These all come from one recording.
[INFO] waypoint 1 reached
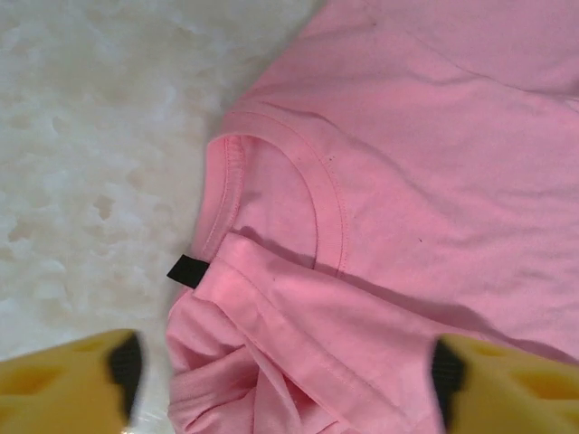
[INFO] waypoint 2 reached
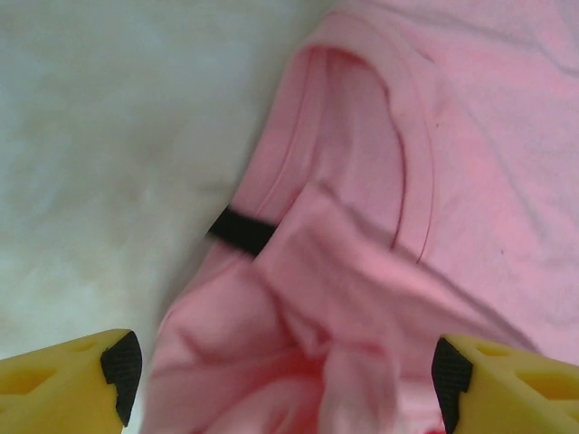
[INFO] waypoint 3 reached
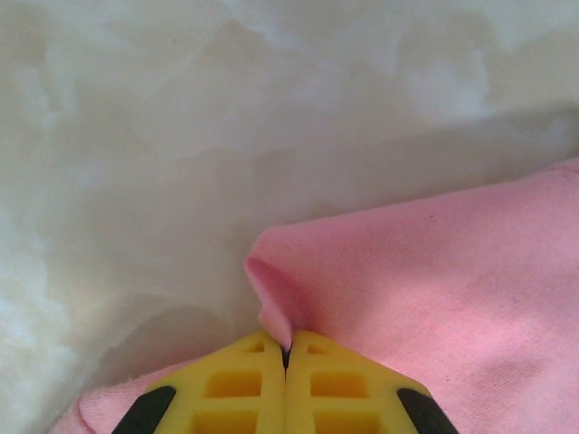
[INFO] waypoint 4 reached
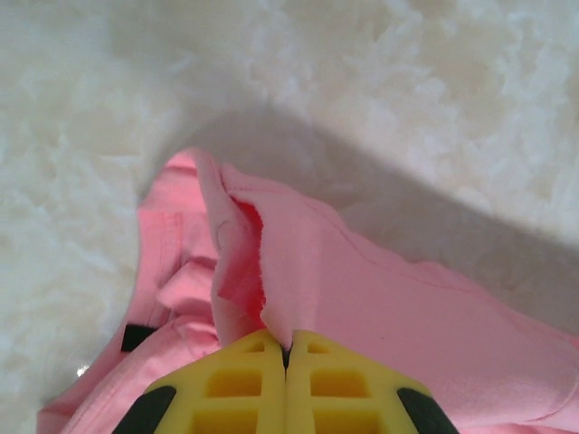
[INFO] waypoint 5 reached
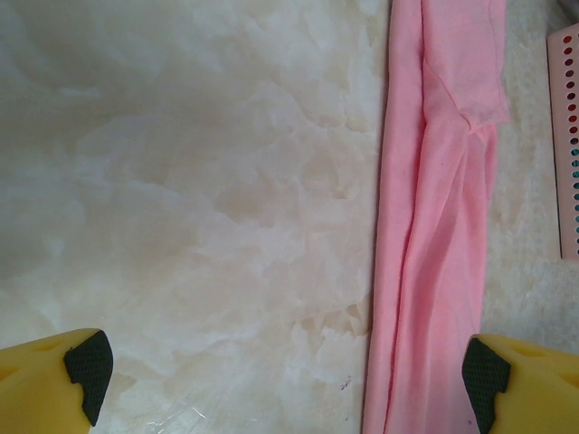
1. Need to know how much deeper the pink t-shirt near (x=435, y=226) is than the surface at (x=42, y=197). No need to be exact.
128mm
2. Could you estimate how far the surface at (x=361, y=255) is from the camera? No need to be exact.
221mm
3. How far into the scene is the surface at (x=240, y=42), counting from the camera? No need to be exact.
172mm
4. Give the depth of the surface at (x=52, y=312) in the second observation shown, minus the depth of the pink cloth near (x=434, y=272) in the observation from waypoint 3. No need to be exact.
37mm
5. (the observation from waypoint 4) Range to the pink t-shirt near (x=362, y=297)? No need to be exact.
211mm
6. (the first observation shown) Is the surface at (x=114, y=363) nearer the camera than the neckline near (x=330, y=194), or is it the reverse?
the surface at (x=114, y=363)
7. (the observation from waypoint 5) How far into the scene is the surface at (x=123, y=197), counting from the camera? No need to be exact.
136mm
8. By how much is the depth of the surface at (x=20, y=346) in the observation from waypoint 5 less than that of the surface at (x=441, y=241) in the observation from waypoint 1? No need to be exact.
153mm
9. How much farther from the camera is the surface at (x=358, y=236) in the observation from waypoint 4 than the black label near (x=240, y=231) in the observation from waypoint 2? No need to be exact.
77mm
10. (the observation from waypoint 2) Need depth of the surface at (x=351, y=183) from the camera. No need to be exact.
160mm
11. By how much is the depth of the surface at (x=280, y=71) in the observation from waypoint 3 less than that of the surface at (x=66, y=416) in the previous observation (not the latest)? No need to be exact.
115mm
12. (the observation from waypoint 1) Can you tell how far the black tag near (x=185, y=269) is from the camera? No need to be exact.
202mm
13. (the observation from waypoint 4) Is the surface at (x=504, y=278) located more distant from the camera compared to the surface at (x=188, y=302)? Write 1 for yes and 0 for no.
1
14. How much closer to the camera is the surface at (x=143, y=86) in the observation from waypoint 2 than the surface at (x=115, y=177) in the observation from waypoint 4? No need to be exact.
69mm
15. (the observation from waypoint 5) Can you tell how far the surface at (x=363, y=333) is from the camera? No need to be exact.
220mm
